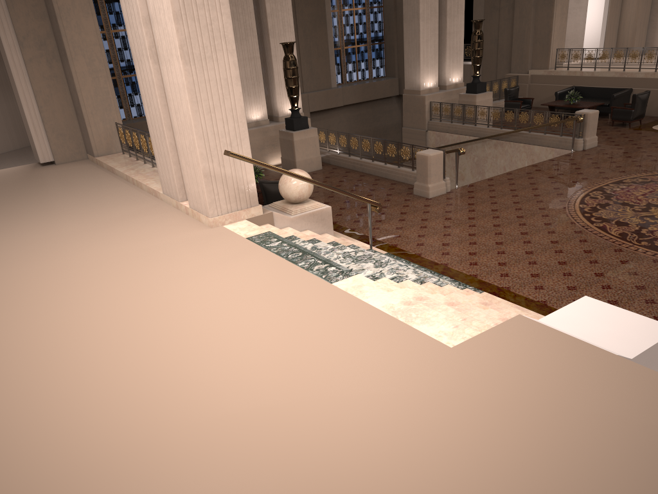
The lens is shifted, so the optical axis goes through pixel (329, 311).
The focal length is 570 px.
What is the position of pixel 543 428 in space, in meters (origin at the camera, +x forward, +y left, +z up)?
(3.33, -1.26, -0.68)

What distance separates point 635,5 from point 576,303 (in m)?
20.2

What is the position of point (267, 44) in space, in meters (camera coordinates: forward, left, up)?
(13.56, 1.47, 6.40)

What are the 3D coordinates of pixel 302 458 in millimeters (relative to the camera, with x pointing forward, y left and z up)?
(3280, 155, -846)

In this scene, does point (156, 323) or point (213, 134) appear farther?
point (213, 134)

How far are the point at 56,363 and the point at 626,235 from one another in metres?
7.76

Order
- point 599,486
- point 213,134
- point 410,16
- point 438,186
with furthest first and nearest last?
point 410,16, point 438,186, point 213,134, point 599,486

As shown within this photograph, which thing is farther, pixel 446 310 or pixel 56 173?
pixel 56 173

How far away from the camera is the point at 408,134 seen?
1729cm

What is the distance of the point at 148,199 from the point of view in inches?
343

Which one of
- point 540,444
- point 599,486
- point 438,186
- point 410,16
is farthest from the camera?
point 410,16

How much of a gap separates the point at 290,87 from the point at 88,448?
10.9m

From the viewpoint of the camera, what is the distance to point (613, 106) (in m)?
14.8

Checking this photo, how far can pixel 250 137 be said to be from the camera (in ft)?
44.8

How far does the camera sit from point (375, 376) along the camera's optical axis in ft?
13.0

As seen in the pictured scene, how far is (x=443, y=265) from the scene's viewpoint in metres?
7.93

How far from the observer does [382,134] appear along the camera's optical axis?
24921 mm

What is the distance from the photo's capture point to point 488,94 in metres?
15.8

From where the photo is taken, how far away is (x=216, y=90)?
6632 mm

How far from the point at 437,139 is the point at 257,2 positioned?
6194 millimetres

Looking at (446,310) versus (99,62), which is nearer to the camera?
(446,310)

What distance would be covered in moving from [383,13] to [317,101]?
518 cm

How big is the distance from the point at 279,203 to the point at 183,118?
76.5 inches
